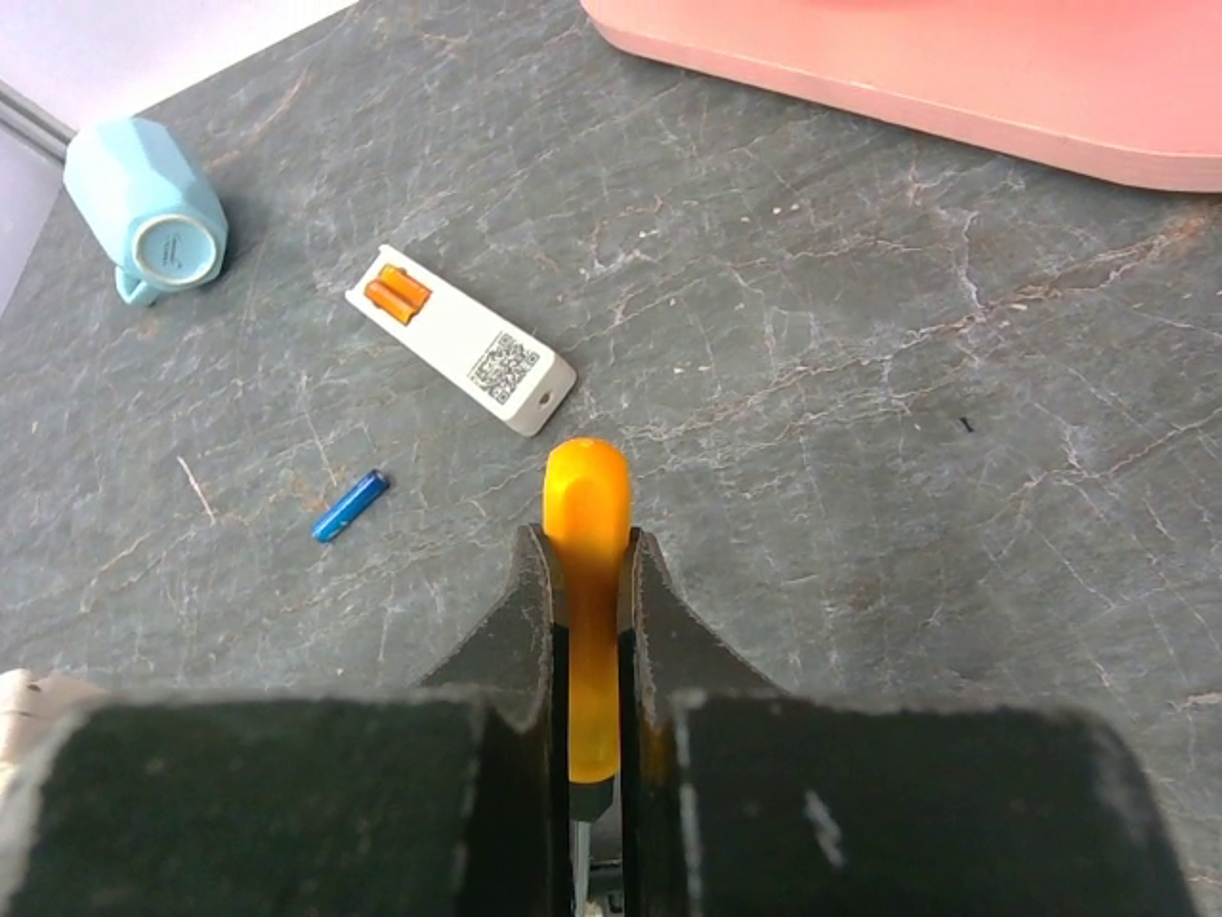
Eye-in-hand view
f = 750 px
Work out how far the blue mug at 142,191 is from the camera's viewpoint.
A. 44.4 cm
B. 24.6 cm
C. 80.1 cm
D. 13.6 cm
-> A. 44.4 cm
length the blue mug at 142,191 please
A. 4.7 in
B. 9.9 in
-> A. 4.7 in
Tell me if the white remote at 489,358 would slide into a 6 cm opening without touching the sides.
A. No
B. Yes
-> B. Yes
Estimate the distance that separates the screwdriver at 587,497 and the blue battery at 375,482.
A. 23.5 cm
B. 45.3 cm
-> A. 23.5 cm
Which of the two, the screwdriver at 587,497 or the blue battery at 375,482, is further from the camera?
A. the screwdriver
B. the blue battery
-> B. the blue battery
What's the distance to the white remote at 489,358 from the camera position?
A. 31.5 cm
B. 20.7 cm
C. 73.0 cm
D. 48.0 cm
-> A. 31.5 cm
